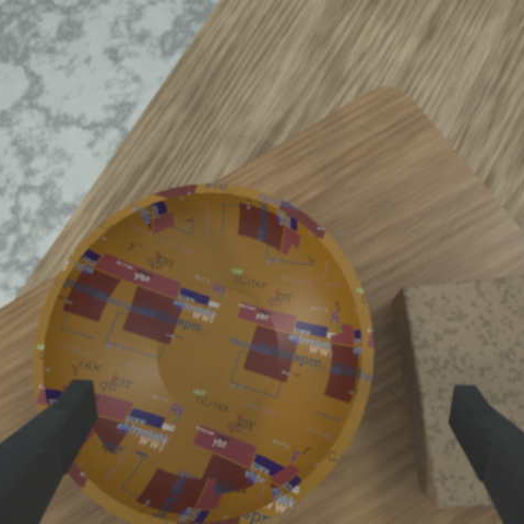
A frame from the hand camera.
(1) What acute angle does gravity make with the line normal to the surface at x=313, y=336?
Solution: 36 degrees
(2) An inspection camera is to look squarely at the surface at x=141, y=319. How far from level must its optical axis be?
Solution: 58 degrees
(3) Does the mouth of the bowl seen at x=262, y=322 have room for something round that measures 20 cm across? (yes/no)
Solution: No
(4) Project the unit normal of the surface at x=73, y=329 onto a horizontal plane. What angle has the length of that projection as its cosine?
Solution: 32 degrees
